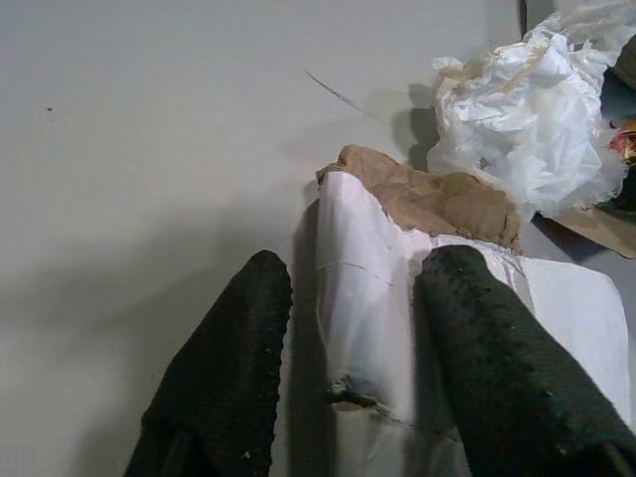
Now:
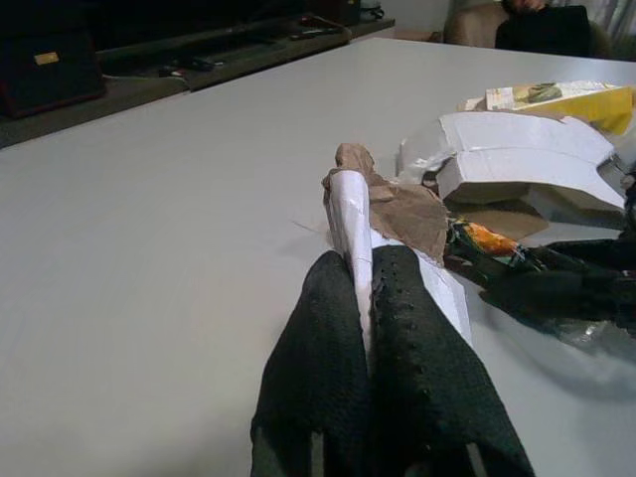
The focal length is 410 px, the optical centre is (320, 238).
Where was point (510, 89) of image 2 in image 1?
out of view
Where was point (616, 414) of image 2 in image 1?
out of view
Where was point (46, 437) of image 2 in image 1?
out of view
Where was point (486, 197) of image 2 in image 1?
out of view
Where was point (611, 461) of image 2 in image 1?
out of view
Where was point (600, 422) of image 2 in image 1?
out of view
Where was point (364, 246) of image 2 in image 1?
moved
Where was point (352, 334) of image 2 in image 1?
on the gripper
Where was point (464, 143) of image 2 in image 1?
out of view
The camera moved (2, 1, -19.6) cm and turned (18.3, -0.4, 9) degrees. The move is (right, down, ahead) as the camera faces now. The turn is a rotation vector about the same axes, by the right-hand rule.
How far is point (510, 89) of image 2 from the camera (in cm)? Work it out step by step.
Match in image 1: out of view, so can't triangulate
Depth ≈ 54.2 cm
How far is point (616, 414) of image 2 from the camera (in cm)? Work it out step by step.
Match in image 1: out of view, so can't triangulate
Depth ≈ 21.5 cm
